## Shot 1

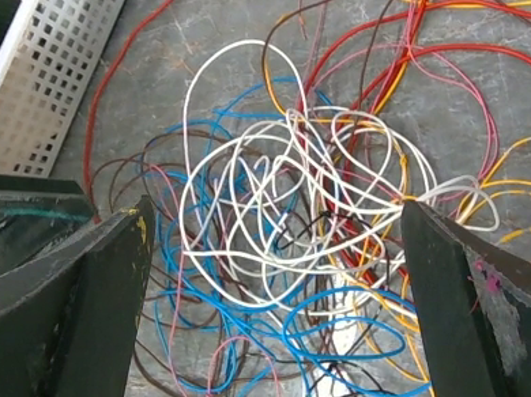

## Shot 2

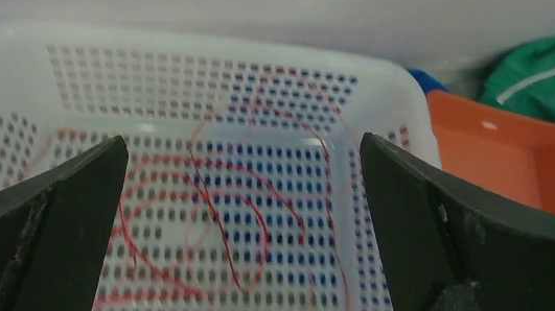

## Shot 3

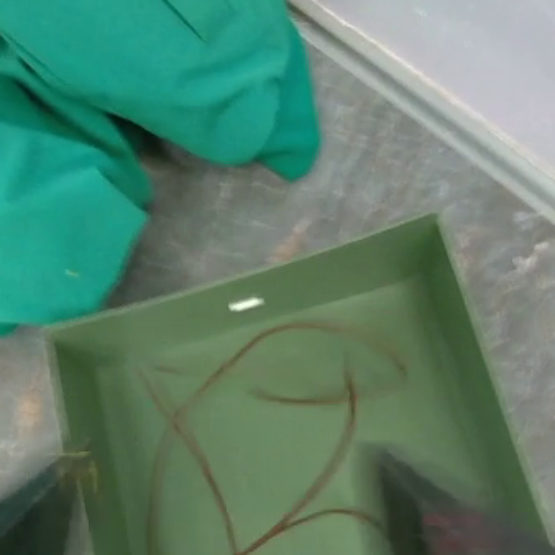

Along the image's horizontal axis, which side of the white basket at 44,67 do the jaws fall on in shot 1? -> right
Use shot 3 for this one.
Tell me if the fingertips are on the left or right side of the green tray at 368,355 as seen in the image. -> left
